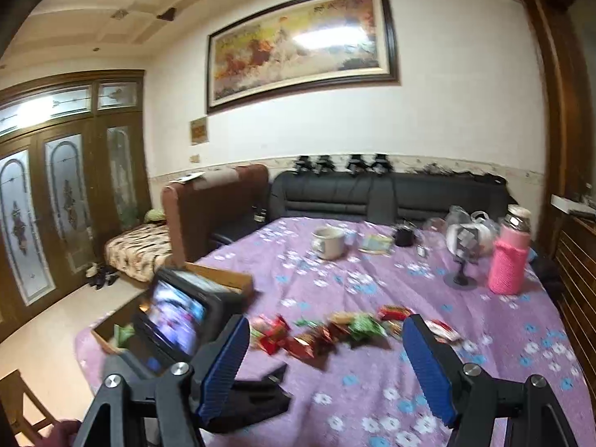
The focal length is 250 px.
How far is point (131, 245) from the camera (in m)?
1.867
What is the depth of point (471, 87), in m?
1.282
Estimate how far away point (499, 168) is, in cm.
141.9
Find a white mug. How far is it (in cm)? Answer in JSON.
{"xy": [328, 244], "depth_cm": 61.5}
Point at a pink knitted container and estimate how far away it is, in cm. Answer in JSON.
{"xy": [508, 259], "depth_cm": 39.9}
